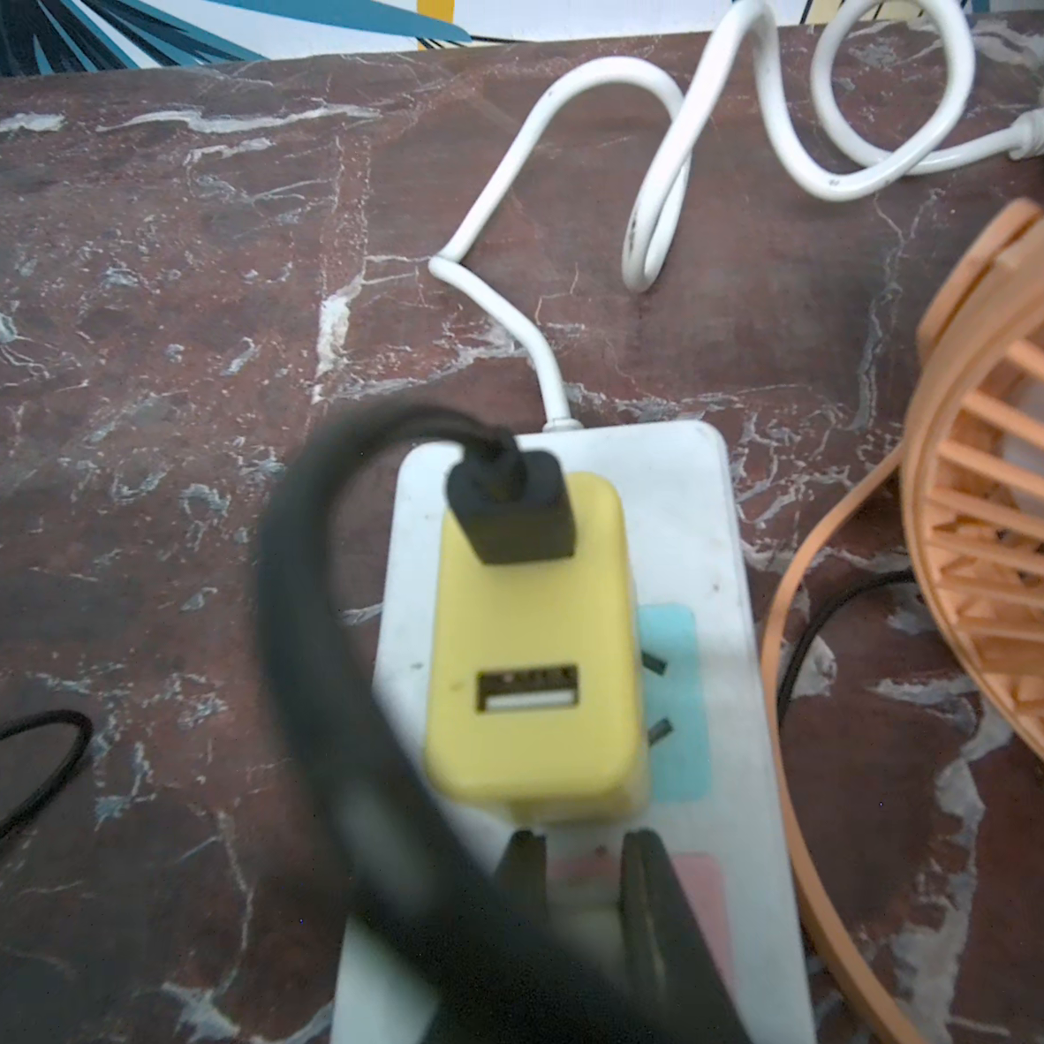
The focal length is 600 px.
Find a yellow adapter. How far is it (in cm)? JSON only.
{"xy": [534, 712], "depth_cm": 7.0}
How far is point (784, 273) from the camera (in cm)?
20.2
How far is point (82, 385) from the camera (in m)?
0.203
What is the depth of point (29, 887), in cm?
13.7
